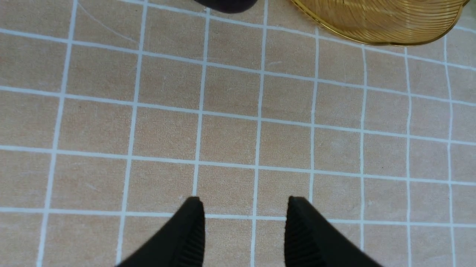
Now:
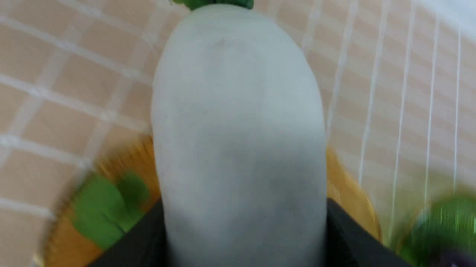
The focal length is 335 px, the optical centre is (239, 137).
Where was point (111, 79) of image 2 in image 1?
out of view
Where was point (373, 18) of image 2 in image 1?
out of view
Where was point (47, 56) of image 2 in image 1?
out of view
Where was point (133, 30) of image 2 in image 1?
out of view
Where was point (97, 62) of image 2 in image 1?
out of view
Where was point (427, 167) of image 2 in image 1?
out of view
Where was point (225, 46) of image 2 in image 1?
out of view
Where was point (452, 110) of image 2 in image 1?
out of view
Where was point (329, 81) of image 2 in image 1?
out of view
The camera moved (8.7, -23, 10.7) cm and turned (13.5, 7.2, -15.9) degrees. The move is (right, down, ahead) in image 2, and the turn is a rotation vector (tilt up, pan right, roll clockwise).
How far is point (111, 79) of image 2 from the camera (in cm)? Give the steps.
In image 1: out of view, so can't triangulate
Depth by eye ≈ 26.5 cm
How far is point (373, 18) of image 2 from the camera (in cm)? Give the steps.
In image 1: out of view, so can't triangulate
Depth by eye ≈ 44.3 cm
